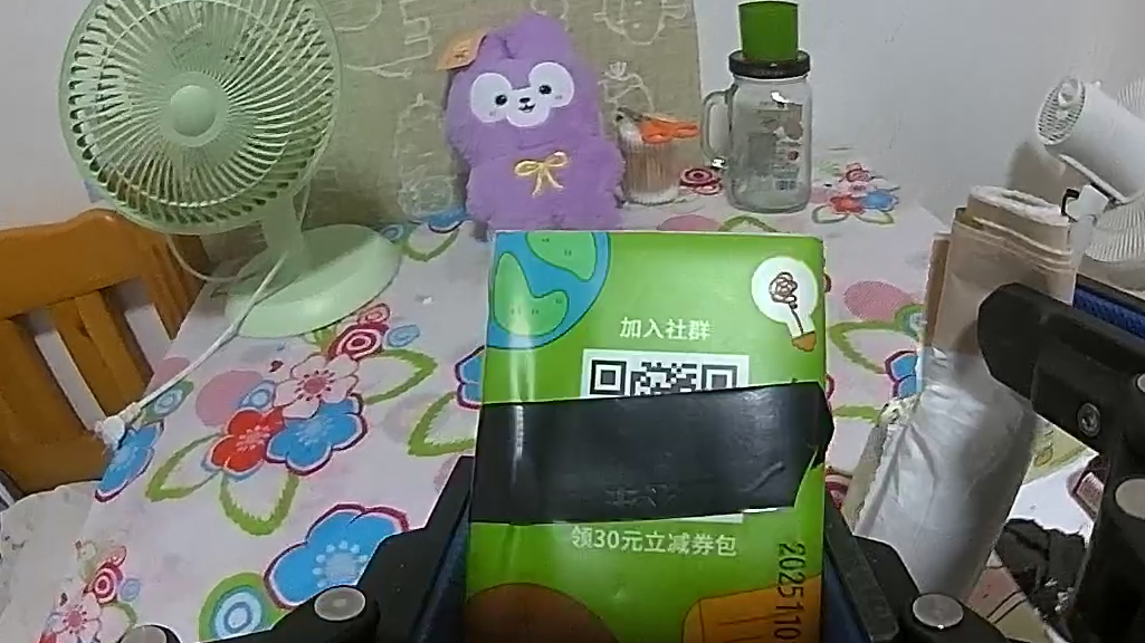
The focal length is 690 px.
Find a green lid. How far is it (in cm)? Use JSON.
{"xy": [770, 22], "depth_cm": 54.0}
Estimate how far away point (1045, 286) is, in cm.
11.3
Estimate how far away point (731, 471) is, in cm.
9.2
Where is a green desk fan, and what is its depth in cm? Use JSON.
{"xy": [199, 78], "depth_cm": 36.8}
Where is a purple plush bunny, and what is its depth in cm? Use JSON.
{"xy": [522, 113], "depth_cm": 56.5}
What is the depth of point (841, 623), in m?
0.078
